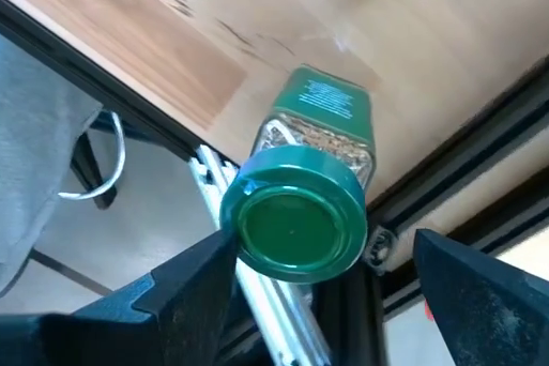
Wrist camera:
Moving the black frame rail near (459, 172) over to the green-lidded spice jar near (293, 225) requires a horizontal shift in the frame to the left.
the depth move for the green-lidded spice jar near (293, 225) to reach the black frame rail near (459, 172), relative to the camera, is farther
